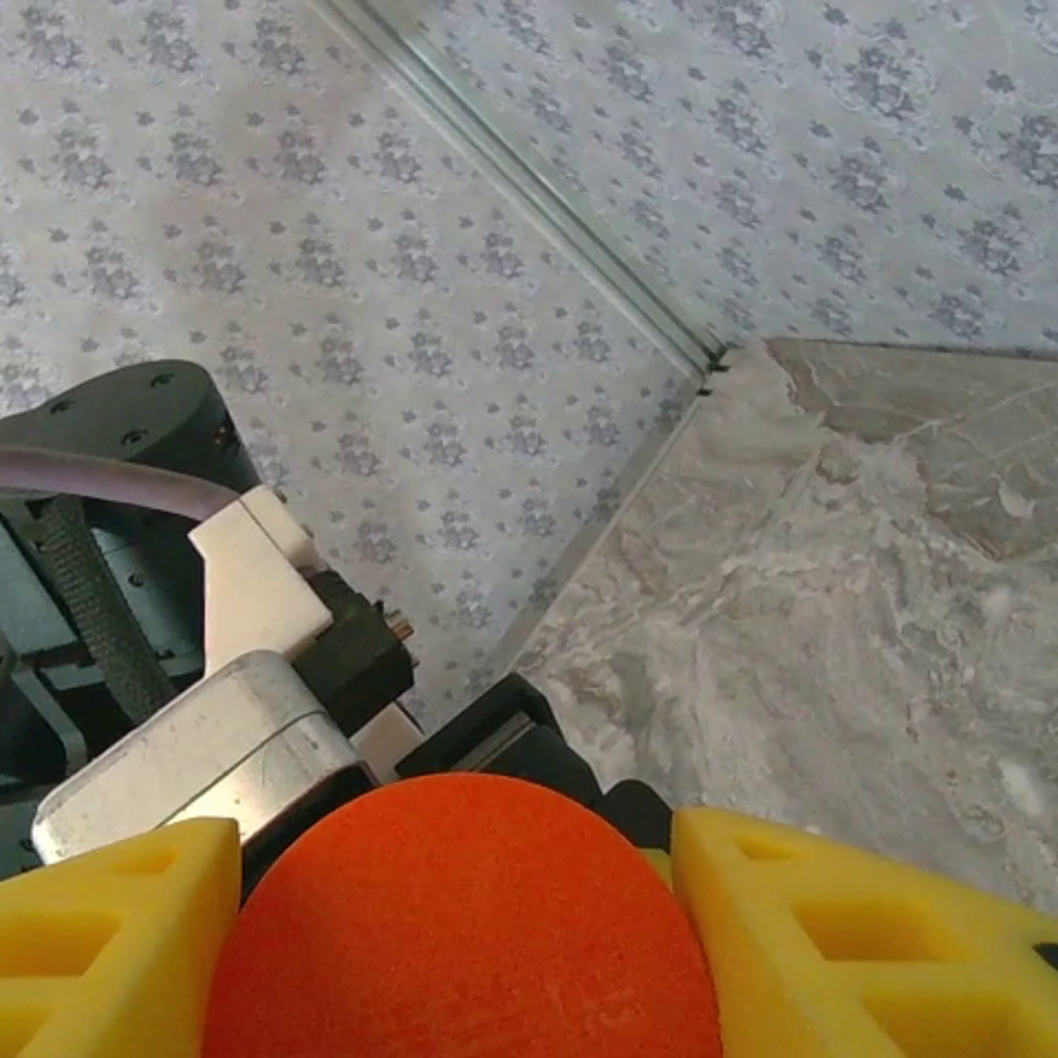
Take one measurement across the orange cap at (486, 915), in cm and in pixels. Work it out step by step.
Physical span ≈ 4.1 cm
Endpoints: (241, 915), (684, 915)
Apparent span = 684 - 241 = 443 px
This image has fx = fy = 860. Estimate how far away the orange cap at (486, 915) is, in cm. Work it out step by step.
Distance = focal length × physical span / apparent span = 860 × 4.1 / 443 = 8.0 cm
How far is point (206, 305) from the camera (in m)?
0.730
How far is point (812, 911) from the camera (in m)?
0.070
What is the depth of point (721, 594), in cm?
66.6
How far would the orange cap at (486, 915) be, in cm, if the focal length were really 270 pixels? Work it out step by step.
Distance = focal length × physical span / apparent span = 270 × 4.1 / 443 = 2.5 cm
